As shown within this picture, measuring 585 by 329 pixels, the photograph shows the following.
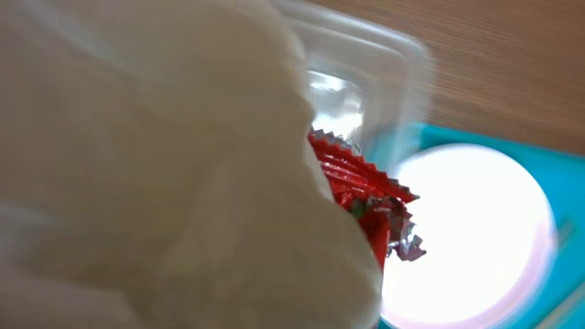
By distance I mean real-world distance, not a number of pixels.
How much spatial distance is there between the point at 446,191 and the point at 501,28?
0.511ft

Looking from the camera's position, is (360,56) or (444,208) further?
(444,208)

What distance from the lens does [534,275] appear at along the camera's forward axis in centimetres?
28.3

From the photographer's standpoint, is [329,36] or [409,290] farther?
[409,290]

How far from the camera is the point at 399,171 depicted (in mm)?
263

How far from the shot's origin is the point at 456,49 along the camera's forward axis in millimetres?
267

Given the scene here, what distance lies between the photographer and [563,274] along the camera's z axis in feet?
1.000

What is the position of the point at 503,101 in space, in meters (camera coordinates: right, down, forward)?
(0.198, -0.060, 0.277)

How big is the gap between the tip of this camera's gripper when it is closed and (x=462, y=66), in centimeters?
26.5

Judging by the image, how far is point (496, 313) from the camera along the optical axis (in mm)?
289

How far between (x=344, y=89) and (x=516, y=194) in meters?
0.191

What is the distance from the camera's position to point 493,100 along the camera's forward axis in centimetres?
27.6

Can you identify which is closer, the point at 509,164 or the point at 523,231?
the point at 509,164

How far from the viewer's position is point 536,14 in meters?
0.267

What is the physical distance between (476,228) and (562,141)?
12.0 centimetres

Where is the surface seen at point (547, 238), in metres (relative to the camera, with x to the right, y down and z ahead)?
(0.238, 0.069, 0.275)

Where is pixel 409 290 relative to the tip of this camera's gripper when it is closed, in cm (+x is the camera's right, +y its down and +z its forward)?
(11.6, 9.0, 19.6)

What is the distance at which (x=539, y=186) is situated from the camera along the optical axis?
28.8cm

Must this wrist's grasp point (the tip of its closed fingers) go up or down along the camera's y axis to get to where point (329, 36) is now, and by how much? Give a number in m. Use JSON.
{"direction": "up", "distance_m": 0.145}

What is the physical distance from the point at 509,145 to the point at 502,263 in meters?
0.118

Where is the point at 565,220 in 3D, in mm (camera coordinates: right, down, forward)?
(274, 56, 296)

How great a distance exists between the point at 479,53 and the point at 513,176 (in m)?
0.117

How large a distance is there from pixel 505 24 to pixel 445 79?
0.074 meters

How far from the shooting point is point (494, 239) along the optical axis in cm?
28.9
